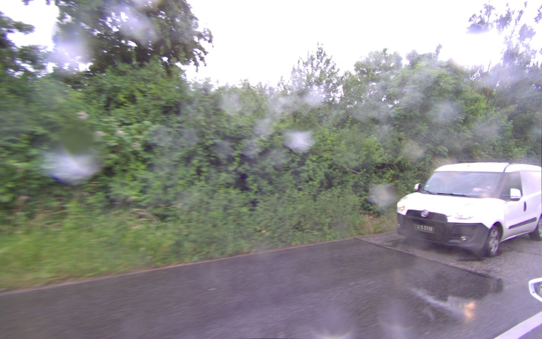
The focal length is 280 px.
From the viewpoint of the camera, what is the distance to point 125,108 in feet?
21.6

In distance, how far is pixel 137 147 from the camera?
5592mm

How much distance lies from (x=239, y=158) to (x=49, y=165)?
3375 mm

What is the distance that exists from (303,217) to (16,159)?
17.2 feet

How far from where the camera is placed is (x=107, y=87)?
741 centimetres

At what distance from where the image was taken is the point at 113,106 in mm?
6287

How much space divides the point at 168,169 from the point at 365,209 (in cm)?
521

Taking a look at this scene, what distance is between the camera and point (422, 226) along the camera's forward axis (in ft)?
17.7

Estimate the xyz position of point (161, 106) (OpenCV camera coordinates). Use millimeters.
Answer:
(-2669, -1488, 6615)

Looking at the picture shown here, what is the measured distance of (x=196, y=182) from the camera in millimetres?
5558

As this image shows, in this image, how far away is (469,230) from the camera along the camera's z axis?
5024mm

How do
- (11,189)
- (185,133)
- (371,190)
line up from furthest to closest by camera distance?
(371,190), (185,133), (11,189)

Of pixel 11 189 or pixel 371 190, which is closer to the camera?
pixel 11 189

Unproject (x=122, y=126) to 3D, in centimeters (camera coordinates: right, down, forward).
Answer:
(-302, -86, 558)

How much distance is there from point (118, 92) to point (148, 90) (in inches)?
36.0

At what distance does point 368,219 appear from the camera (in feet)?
24.0

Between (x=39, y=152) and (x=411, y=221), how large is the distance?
23.0ft

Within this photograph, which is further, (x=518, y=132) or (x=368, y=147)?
(x=518, y=132)

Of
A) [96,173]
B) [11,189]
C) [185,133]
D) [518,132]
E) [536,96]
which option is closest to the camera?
[11,189]

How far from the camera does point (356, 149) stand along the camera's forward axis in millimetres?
8301

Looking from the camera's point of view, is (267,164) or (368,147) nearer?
(267,164)

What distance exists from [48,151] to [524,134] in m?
28.2

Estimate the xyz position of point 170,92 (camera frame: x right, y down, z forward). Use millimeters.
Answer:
(-2436, -1803, 6634)
